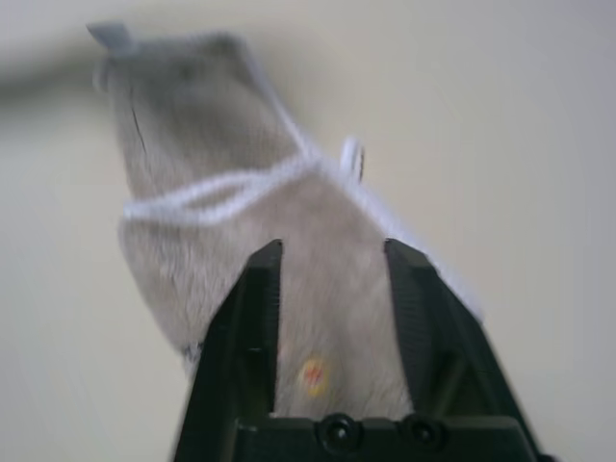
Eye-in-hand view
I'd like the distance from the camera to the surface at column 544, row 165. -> 238 mm.
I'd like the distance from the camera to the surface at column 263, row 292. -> 100 mm.
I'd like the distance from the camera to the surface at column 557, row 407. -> 183 mm.
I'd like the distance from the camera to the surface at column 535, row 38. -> 286 mm.
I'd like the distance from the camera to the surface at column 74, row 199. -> 241 mm.
